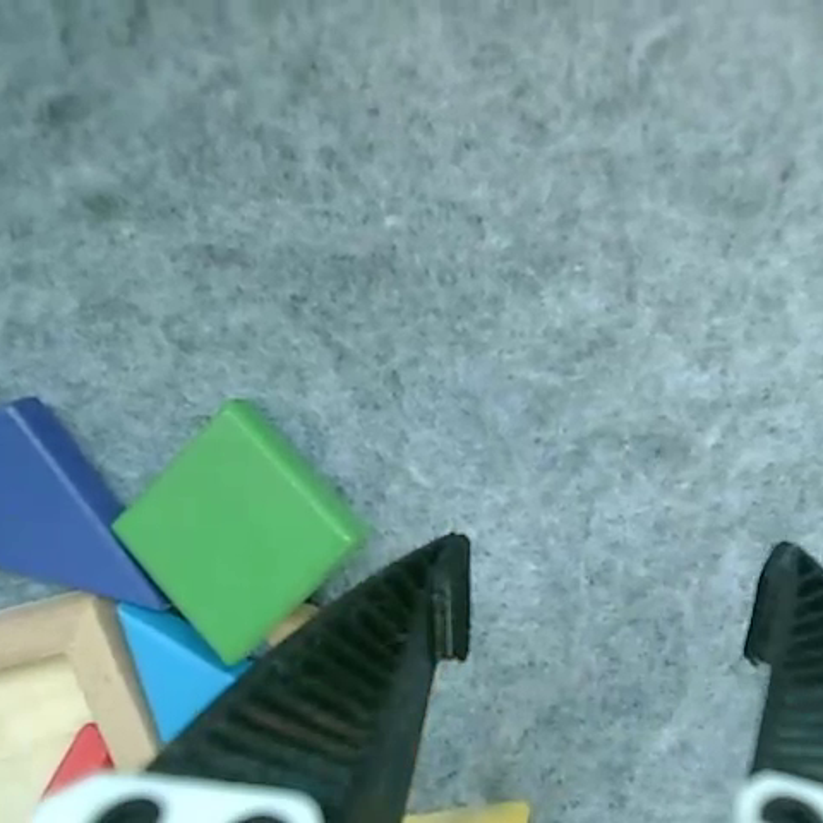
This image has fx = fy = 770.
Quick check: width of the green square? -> Approximately 3.5 centimetres.
